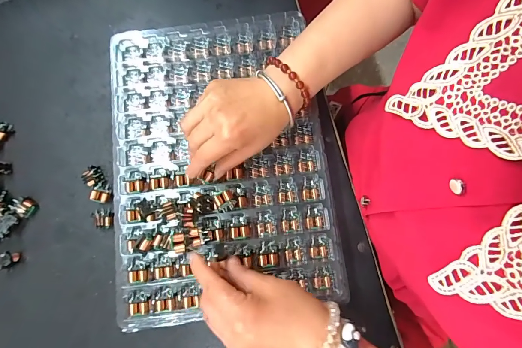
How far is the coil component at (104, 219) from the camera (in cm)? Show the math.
Edge pixels: (91, 216), (114, 216)
True size: about 2.6 cm
Size in the image = 114 - 91 = 23 px
Focal length: about 300 px
Depth = focal length * true size / size in the image = 300 * 2.6 / 23 = 33.9 cm
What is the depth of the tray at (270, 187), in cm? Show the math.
Edge pixels: (196, 24), (196, 321)
True size: about 33.7 cm
Size in the image = 321 - 24 = 297 px
Depth = focal length * true size / size in the image = 300 * 33.7 / 297 = 34.0 cm
